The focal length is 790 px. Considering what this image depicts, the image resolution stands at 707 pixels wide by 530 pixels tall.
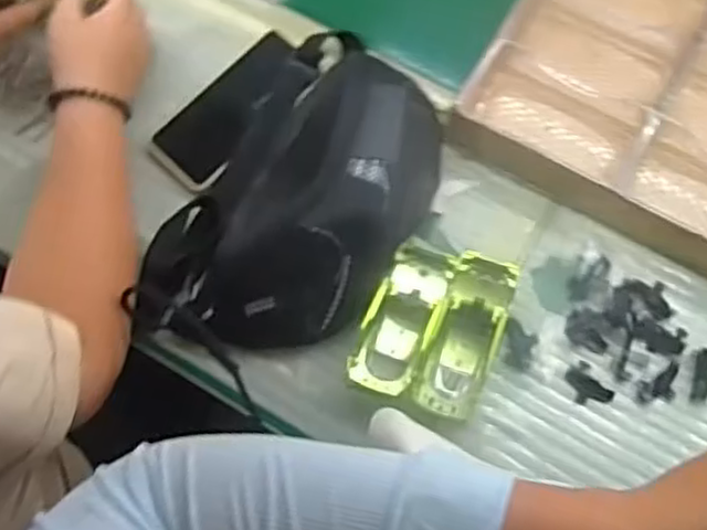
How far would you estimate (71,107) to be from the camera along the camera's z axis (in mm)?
659

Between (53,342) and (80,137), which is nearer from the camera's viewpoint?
(53,342)

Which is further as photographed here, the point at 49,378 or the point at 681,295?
the point at 681,295

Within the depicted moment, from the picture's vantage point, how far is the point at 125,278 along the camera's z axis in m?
0.663

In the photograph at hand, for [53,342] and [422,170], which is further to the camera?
[422,170]

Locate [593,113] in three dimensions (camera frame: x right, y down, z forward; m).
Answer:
(0.210, -0.133, 0.679)

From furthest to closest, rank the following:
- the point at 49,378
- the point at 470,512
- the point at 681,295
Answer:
the point at 681,295
the point at 49,378
the point at 470,512

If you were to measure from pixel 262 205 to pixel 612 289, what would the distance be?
30.0 cm

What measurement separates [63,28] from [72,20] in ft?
0.035

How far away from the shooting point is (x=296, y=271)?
0.667m

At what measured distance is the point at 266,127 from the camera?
712 mm

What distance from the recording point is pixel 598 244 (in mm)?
664

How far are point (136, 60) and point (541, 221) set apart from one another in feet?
1.283

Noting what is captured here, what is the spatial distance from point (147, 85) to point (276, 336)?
269 mm

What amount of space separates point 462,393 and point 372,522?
0.336 m

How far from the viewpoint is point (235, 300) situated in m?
0.662

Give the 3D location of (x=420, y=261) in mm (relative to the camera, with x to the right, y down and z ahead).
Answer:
(58, -3, 679)

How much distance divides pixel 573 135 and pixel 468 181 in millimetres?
109

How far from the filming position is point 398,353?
65.7cm

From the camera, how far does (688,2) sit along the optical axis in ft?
2.327

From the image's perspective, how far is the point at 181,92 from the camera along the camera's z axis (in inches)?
29.47

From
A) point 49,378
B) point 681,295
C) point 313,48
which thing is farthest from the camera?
point 313,48

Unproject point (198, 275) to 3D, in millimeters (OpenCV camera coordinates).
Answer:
(-131, 9, 676)
